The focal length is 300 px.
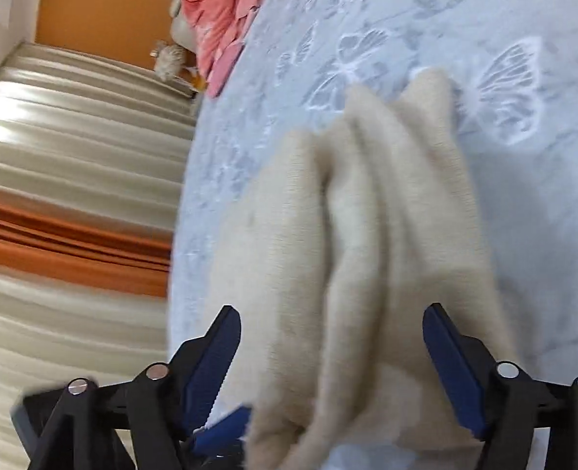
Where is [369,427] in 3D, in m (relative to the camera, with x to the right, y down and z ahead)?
(0.040, 0.105, 0.135)

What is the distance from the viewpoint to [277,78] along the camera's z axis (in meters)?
0.50

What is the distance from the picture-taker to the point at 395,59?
9.15 inches

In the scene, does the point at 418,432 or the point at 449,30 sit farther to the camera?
the point at 449,30

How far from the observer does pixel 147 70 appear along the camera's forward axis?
2114 millimetres

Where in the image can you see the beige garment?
(358, 247)

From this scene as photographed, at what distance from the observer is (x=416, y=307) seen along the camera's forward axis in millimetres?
133

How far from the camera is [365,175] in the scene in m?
0.17

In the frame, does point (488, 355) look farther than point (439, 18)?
No

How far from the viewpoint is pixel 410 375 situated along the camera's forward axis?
12.9 centimetres

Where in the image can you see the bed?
(573, 51)

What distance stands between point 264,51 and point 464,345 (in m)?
0.79

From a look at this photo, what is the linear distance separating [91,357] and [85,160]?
116.6 centimetres

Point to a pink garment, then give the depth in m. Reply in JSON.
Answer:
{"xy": [222, 18], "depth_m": 1.148}

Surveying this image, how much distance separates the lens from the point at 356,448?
18.0 centimetres

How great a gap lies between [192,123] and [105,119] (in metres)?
0.70

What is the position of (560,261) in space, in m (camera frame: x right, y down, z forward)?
(0.126, 0.013, 0.099)

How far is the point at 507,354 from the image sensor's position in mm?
97

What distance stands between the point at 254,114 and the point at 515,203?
0.52m

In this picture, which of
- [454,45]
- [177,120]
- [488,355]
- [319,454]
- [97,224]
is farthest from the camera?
[177,120]
